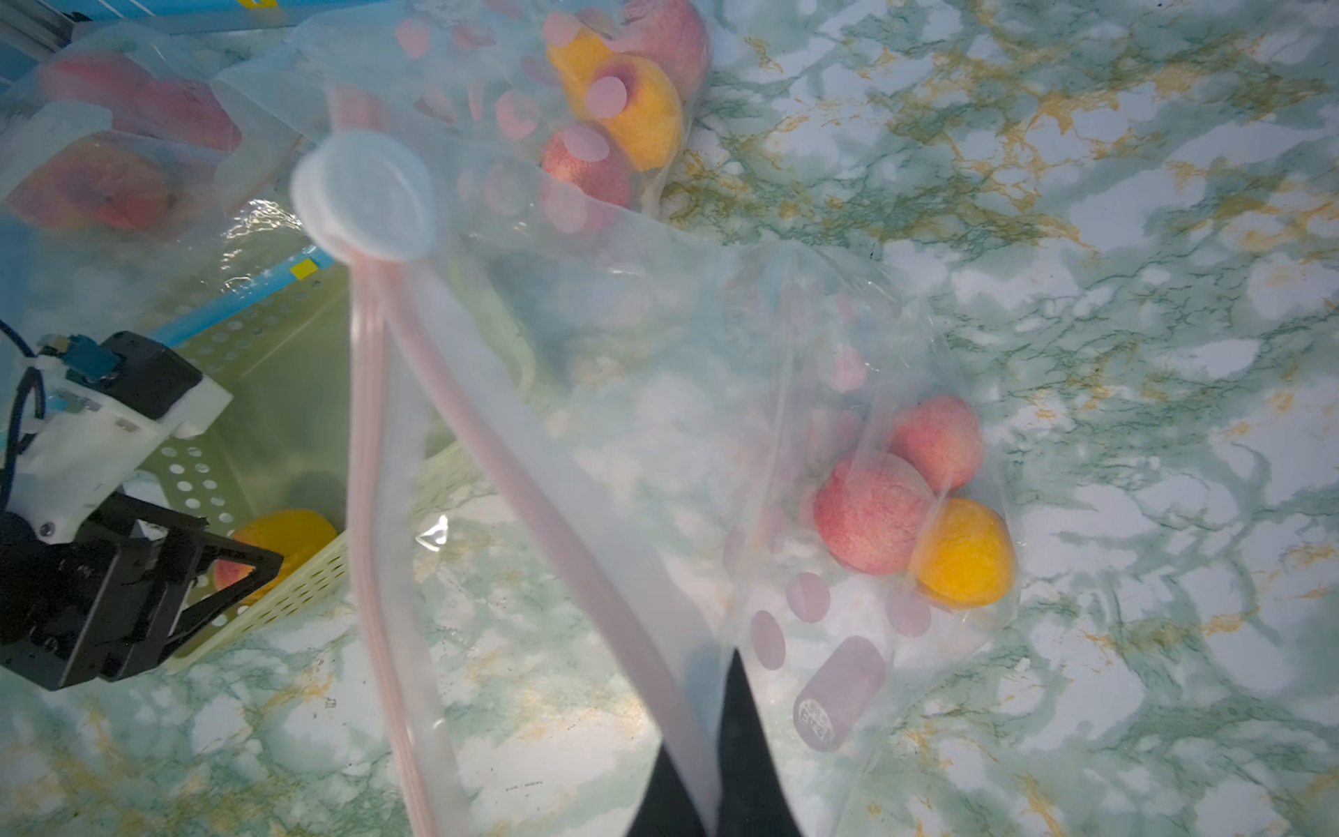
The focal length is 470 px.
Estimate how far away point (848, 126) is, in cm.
36.8
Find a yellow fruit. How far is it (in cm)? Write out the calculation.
Pixel: (964, 559)
Edge pixels: (947, 605), (993, 512)
Apparent size = √((993 − 947)² + (605 − 512)²) = 104 px
Real size ≈ 5.7 cm
Depth = focal length × real size / apparent size = 470 × 5.7 / 104 = 25.8 cm
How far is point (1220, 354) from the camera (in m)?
0.324
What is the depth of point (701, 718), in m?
0.074
